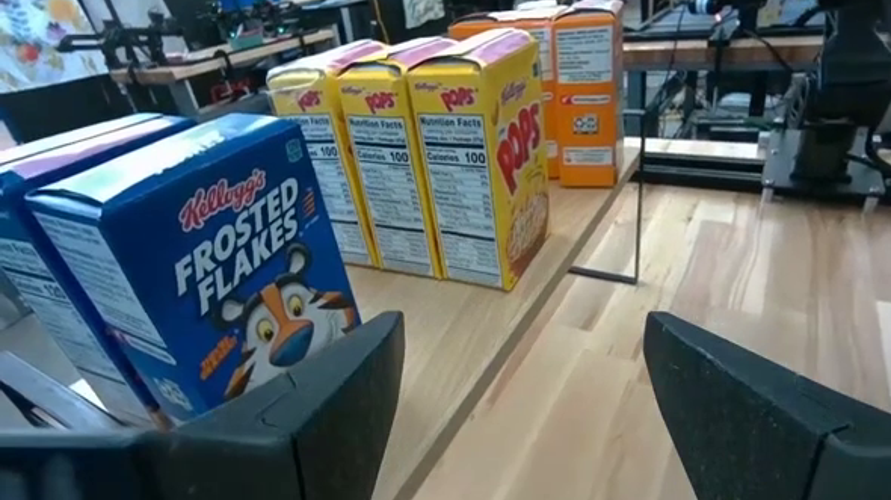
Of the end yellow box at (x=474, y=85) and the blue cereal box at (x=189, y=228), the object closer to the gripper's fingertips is the blue cereal box.
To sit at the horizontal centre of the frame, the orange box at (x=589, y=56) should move left.
